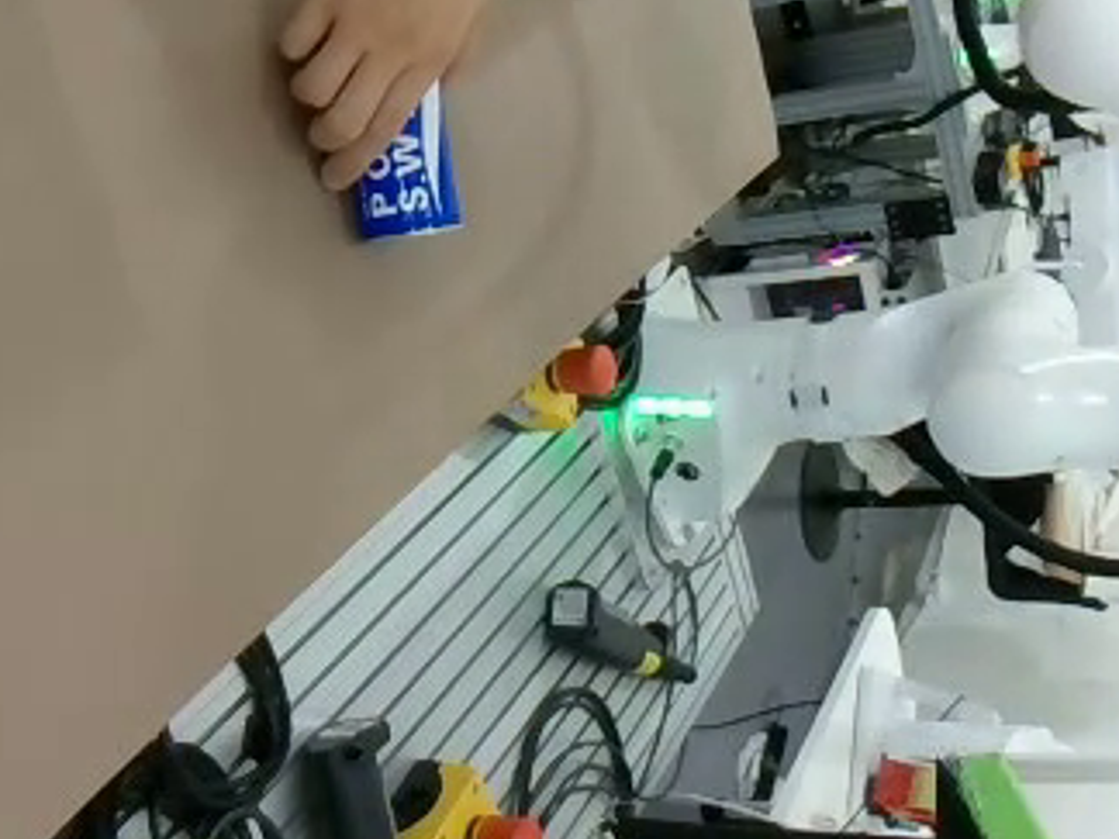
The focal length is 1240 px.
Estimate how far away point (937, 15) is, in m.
2.66
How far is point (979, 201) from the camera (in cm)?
285.5
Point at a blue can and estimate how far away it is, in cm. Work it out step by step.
Location: (405, 195)
Edges: (370, 170), (452, 156)
Span in pixels = √((452 - 370)² + (170 - 156)²) = 83 px
Real span ≈ 4.4 cm
Distance from the camera = focal length × real span / span in pixels = 1240 × 4.4 / 83 = 65.7 cm
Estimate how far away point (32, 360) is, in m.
0.47
